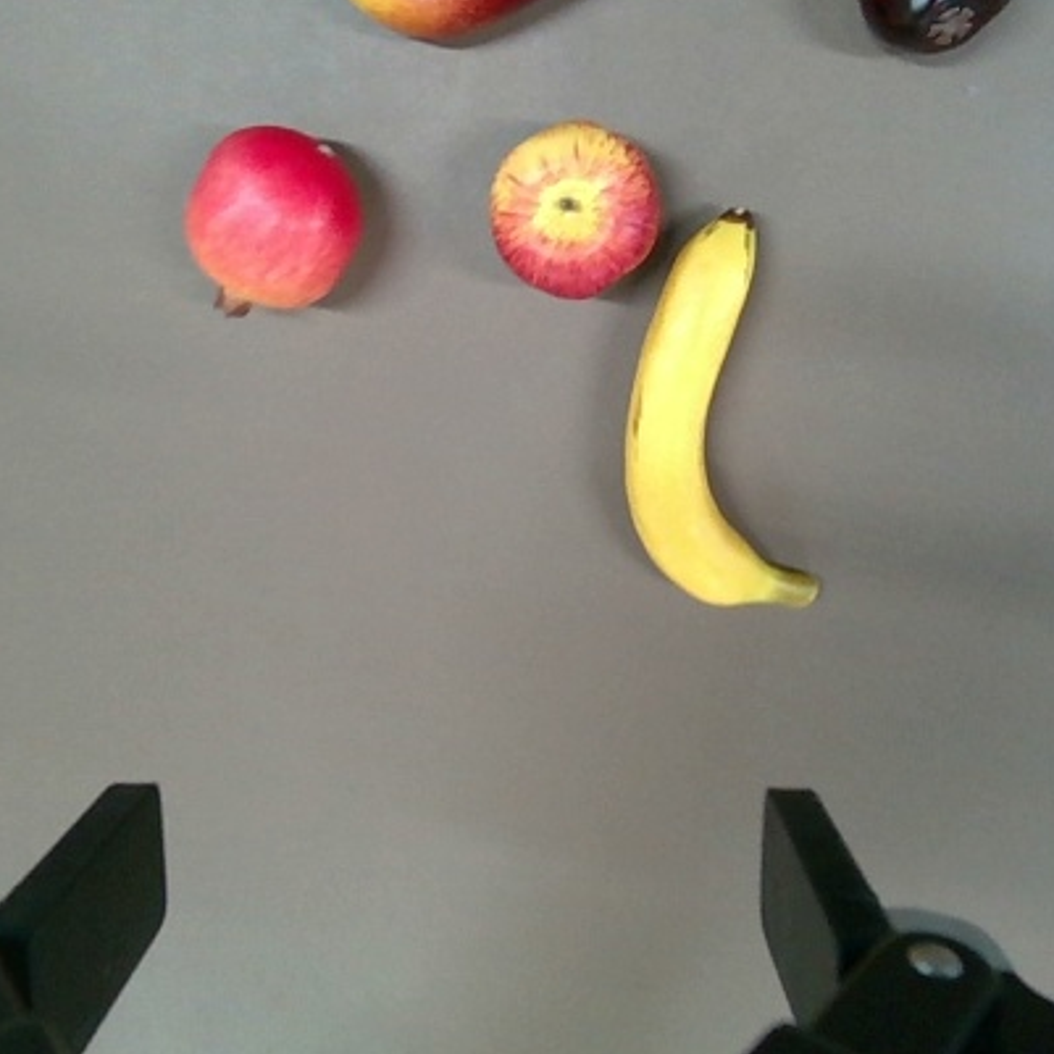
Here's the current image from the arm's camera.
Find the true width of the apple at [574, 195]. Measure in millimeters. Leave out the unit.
71
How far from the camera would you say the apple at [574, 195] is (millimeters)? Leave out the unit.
413
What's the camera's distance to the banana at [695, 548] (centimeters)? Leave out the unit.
47.6
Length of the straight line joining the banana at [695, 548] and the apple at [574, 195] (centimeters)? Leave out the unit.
17.2
